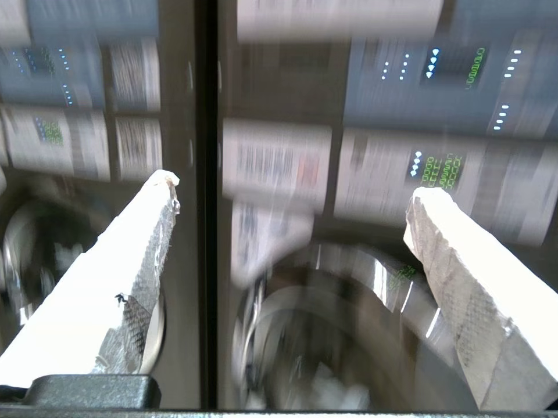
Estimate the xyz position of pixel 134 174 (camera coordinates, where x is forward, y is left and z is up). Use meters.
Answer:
(0.689, 0.270, 0.064)

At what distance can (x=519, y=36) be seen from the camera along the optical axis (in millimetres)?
464

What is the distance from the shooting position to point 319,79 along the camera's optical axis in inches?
21.49

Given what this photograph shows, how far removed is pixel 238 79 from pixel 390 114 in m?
0.234

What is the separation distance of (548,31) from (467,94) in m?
0.102

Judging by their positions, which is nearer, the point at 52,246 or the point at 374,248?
the point at 374,248

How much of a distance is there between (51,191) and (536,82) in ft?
2.784

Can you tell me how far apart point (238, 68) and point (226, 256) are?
318mm

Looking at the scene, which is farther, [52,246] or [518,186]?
[52,246]

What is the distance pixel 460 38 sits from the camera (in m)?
0.482

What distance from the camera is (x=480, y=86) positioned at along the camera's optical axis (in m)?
0.488

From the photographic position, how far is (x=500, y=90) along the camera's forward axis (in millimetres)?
483

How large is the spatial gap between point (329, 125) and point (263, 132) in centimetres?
10.3

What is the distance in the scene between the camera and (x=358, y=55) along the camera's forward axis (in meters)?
0.522

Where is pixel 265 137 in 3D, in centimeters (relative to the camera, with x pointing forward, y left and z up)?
(58.6, 2.2, 11.0)

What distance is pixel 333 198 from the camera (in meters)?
0.586

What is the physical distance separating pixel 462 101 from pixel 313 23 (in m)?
0.225

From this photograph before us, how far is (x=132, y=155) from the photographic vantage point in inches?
26.75

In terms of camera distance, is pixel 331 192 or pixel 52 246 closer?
pixel 331 192

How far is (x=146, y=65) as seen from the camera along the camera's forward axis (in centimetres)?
62.3

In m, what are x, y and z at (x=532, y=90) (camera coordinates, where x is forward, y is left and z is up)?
(0.473, -0.305, 0.144)
